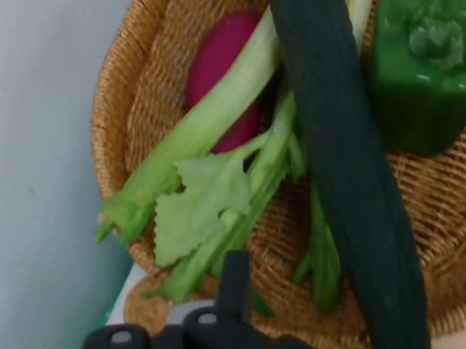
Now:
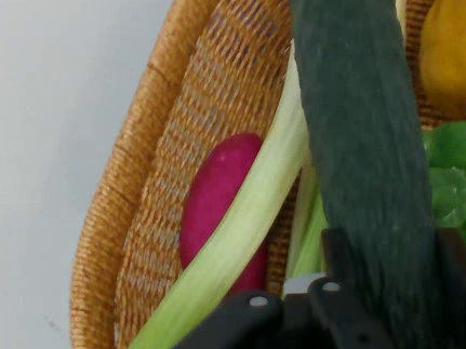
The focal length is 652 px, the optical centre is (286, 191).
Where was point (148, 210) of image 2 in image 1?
[156, 62]
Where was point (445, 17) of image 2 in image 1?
out of view
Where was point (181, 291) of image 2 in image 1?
[197, 108]
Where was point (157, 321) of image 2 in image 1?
[176, 129]
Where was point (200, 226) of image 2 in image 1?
[206, 73]
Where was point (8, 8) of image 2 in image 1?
out of view
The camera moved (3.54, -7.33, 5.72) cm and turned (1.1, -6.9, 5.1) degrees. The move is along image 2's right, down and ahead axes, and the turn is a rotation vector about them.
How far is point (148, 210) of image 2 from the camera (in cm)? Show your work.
Match in image 1: (156, 62)
Lens distortion: small
With the camera's turn undone = (156, 62) rotated by (-1.1, 6.9, -5.1) degrees = (226, 85)
Shift in y = 85 - 210 = -125 px
Pixels from centre = 85 - 191 = -106 px
Depth = (focal length * move down - pixels from centre * move ahead) / shift = (652 * (-7.33) - (-106) * 5.72) / (-125) = (-4779.16 - (-606.32)) / (-125) = -4172.84 / (-125) = 33.4 cm
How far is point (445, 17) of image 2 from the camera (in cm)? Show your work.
Match in image 1: out of view, so can't triangulate
Depth ≈ 31.4 cm
